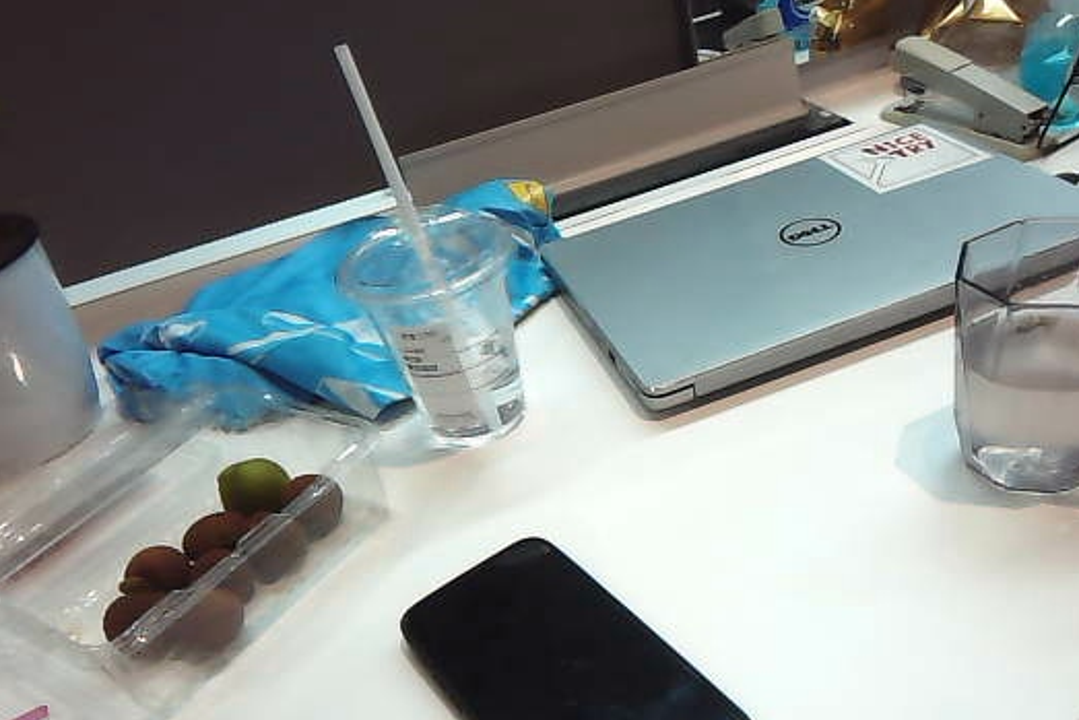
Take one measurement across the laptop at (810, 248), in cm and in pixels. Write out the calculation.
Physical size ~ 32.5 cm
Opposite edges: (589, 330), (1030, 167)
Size in the image = sqrt((1030 - 589)**2 + (330 - 167)**2) = 470 px
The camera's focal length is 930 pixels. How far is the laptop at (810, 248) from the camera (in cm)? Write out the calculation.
Distance from the camera = focal length * physical size / size in the image = 930 * 32.5 / 470 = 64.3 cm
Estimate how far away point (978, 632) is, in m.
0.380
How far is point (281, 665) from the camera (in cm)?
43.2
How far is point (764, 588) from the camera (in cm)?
41.8
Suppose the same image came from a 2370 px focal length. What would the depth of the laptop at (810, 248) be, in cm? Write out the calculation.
Distance from the camera = focal length * physical size / size in the image = 2370 * 32.5 / 470 = 163.9 cm
